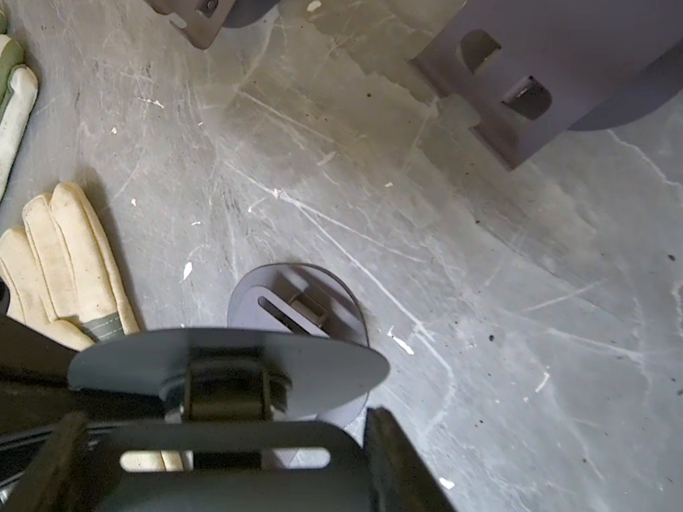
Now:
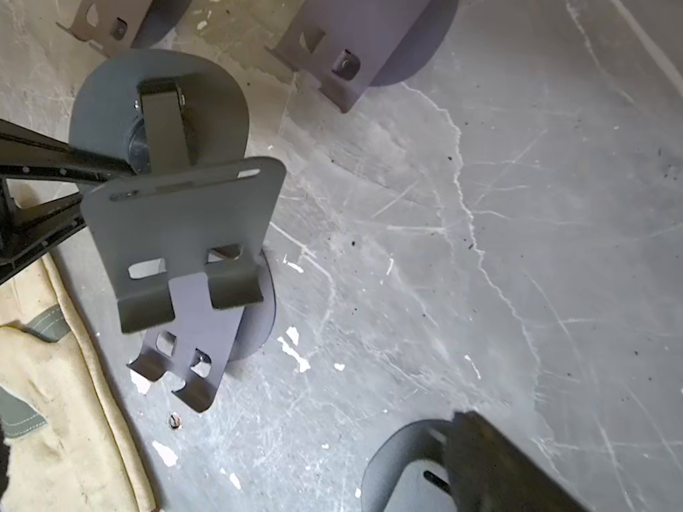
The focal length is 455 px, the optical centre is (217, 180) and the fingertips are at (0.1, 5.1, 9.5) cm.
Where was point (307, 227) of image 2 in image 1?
[426, 300]
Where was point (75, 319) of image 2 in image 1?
[133, 332]
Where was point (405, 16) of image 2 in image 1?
[651, 39]
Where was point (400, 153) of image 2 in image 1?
[588, 232]
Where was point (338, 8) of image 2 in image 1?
[525, 10]
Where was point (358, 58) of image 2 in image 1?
[550, 91]
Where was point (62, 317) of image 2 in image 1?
[121, 327]
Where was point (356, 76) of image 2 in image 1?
[541, 117]
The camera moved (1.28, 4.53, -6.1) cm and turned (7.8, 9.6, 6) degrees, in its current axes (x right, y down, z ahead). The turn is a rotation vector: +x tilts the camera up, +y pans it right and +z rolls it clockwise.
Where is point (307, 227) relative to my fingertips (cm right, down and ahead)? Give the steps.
In image 1: (426, 300)
Lens distortion: small
With the camera's turn undone = (426, 300) rotated by (-7.8, -9.6, -6) degrees = (360, 341)
Disparity in y = 341 - 227 = 114 px
Pixels from centre = 341 - 180 = 161 px
Depth = (focal length × move down - pixels from centre × move ahead) / disparity = (455 × 4.53 - 161 × (-6.1)) / 114 = (2061.15 - (-982.1)) / 114 = 3043.25 / 114 = 26.7 cm
Right of the camera ≈ 5.3 cm
Down from the camera ≈ 2.6 cm
From the fingertips = (right, down, depth) - fingertips = (5.3, 2.6, 26.7) - (0.1, 5.1, 9.5) = (5.2, -2.5, 17.2) cm
Between the fingers? no
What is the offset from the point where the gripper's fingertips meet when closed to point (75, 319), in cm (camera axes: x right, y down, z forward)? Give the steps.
In image 1: (133, 332)
Lens distortion: small
With the camera's turn undone = (133, 332) rotated by (-7.8, -9.6, -6) degrees = (65, 427)
Disparity in y = 427 - 319 = 108 px
Pixels from centre = 427 - 180 = 247 px
Depth = (focal length × move down - pixels from centre × move ahead) / disparity = (455 × 4.53 - 247 × (-6.1)) / 108 = (2061.15 - (-1506.7)) / 108 = 3567.85 / 108 = 33.0 cm
Right of the camera ≈ -10.4 cm
Down from the camera ≈ 9.5 cm
From the fingertips = (right, down, depth) - fingertips = (-10.4, 9.5, 33.0) - (0.1, 5.1, 9.5) = (-10.5, 4.4, 23.5) cm
Between the fingers? no
